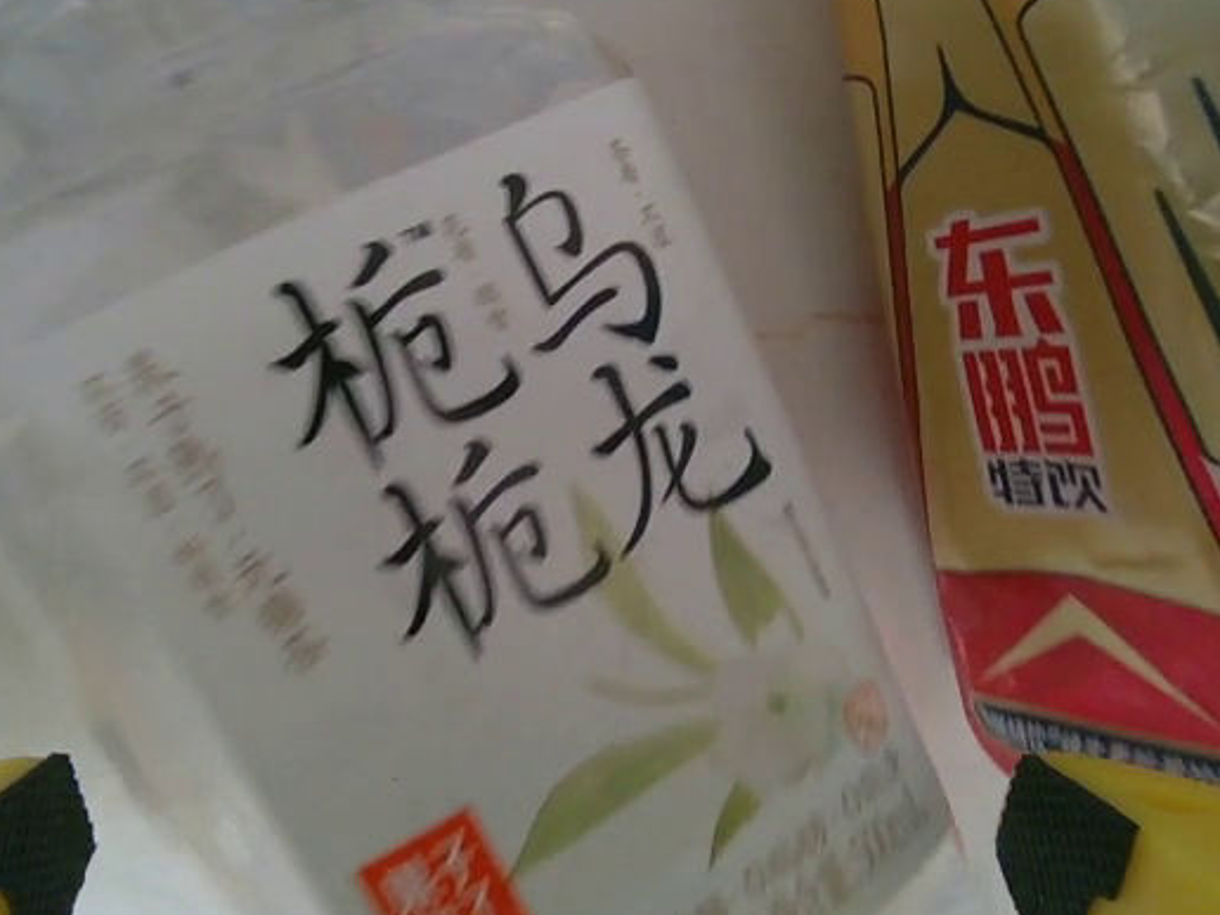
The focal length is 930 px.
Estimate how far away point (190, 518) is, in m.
0.069
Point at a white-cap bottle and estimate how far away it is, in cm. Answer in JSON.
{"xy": [348, 398], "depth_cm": 7.1}
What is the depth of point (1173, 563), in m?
0.100
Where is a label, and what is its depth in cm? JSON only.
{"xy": [438, 469], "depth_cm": 7.4}
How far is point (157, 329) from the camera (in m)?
0.068
